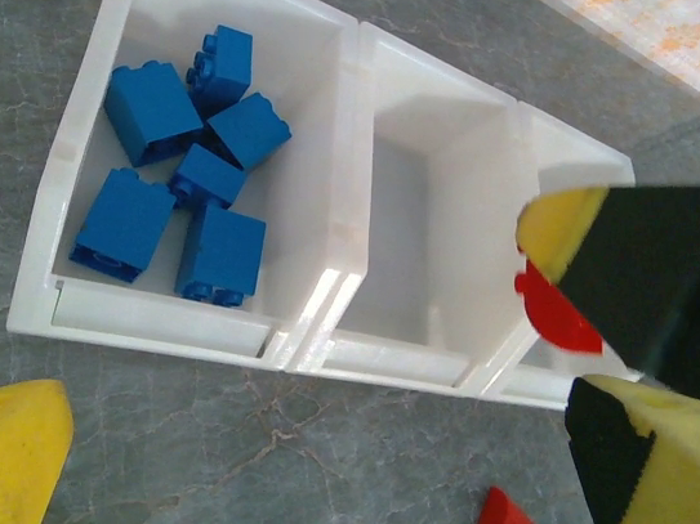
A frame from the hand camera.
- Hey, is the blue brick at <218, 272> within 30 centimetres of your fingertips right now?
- yes
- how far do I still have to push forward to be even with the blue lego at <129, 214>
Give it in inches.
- ~5.2 inches
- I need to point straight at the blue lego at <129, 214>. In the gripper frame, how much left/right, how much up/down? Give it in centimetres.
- left by 8.2 centimetres, down by 2.5 centimetres
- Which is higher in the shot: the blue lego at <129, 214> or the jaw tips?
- the blue lego at <129, 214>
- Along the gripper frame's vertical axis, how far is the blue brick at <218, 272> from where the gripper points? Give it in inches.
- down by 2.1 inches
